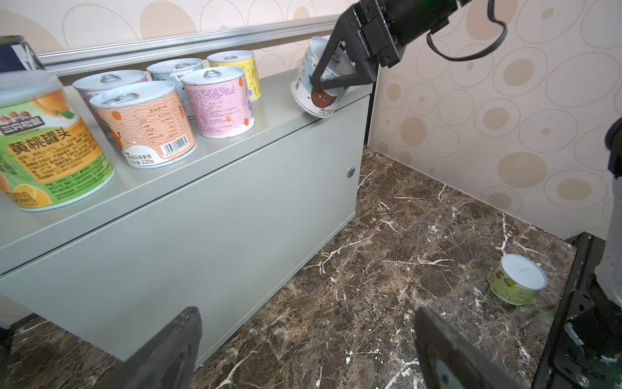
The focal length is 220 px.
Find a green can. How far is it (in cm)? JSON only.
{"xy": [517, 278], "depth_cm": 42.7}
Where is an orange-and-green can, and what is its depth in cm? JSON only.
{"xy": [55, 165], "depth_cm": 17.7}
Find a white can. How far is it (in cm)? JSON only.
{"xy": [167, 70], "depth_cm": 29.3}
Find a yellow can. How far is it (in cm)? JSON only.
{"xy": [240, 58], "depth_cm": 33.7}
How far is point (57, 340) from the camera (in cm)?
43.9
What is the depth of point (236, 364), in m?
0.397
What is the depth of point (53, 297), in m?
0.195
